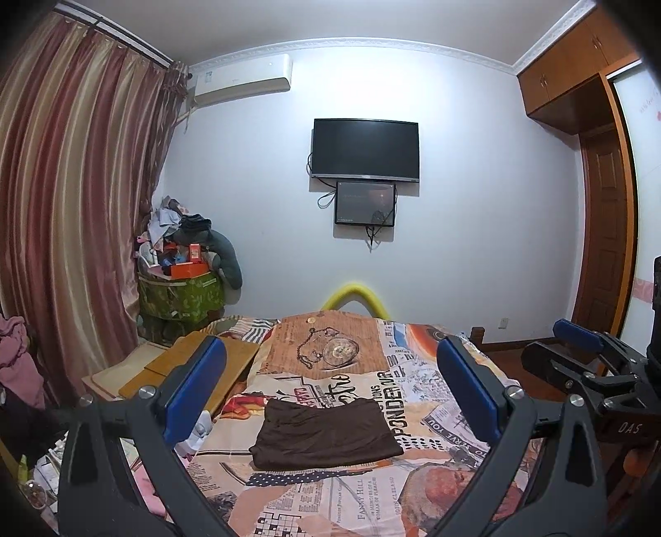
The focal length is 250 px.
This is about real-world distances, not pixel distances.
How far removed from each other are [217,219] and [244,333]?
1096mm

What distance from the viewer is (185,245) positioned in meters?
1.568

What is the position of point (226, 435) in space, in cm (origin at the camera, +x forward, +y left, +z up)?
(39.5, 21.2, -34.0)

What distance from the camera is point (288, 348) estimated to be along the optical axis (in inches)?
34.15

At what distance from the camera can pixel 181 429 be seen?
0.220 ft

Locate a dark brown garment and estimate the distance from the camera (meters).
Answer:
(326, 432), 0.412 meters

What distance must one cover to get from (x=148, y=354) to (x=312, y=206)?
1.370 metres

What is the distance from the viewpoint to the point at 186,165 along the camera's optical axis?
1.763 meters

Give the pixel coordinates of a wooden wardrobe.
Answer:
(603, 206)

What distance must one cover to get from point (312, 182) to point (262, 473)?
65.64 inches

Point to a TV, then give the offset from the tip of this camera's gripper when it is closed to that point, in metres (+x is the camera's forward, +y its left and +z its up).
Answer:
[365,150], offset (1.417, -0.228, 0.800)

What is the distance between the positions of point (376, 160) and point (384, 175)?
4.66 inches

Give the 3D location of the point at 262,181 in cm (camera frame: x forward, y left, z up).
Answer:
(172.6, 50.4, 61.5)

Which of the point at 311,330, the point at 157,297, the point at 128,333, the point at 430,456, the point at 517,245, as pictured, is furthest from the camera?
the point at 517,245

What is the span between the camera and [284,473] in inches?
12.36

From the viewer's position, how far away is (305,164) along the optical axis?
167.5cm

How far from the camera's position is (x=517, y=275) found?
1.632 meters

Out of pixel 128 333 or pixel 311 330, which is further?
pixel 128 333

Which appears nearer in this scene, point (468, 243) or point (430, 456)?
point (430, 456)

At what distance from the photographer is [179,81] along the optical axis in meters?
1.480
